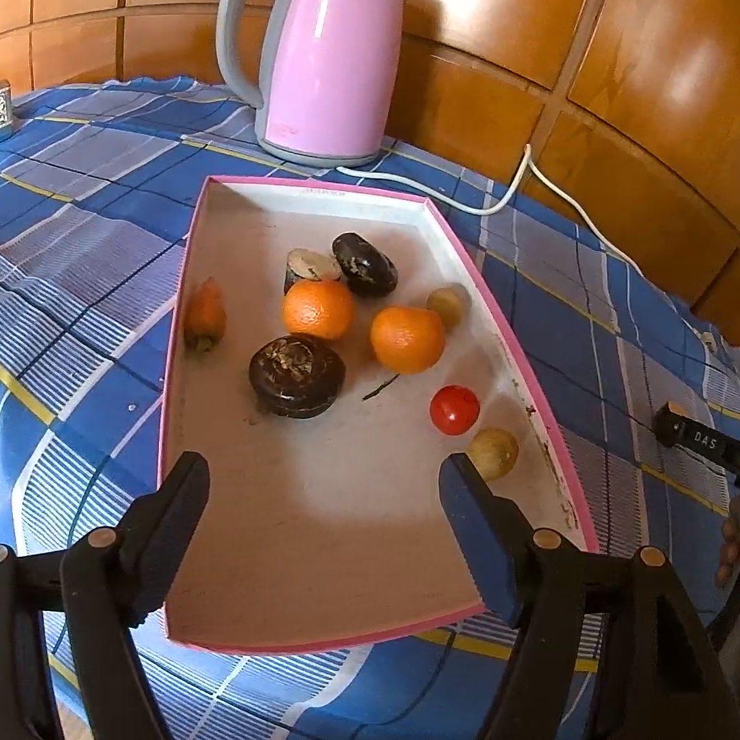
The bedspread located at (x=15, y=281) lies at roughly 21.1 centimeters from the camera.
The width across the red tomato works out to 2.5 centimeters.
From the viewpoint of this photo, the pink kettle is 32.6 centimeters away.
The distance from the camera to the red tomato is 18.6 centimeters.
